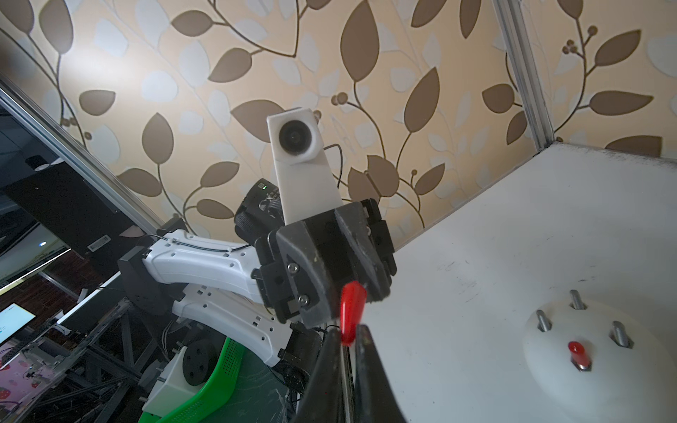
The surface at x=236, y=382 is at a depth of 27.0 in.
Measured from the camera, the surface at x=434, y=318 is 18.5 in away.
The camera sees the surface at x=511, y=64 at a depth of 24.2 in.
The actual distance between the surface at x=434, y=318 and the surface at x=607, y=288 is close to 10.1 in.
